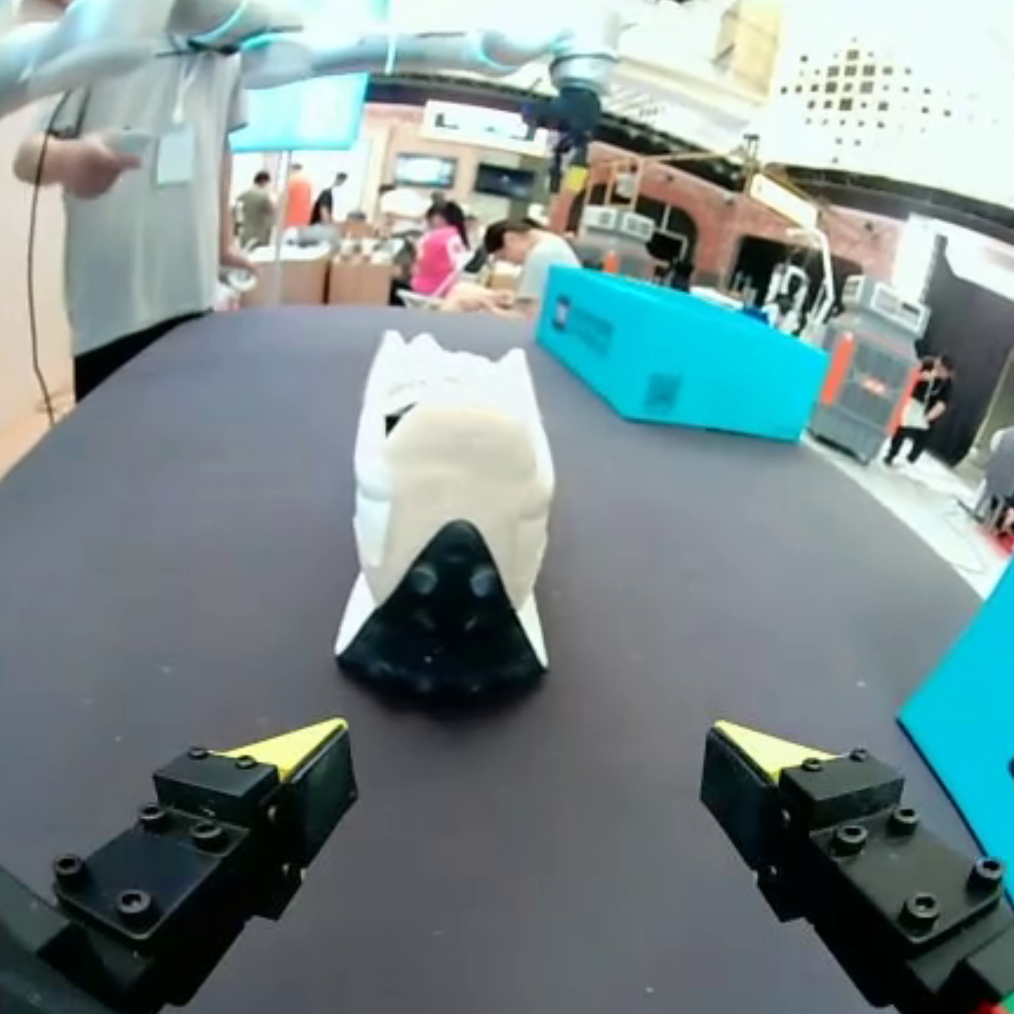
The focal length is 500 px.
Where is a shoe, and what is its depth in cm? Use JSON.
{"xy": [455, 471], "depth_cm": 15.4}
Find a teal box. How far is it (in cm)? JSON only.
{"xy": [669, 358], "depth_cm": 49.9}
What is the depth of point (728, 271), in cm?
528.2
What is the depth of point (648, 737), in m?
0.204
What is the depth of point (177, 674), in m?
0.177
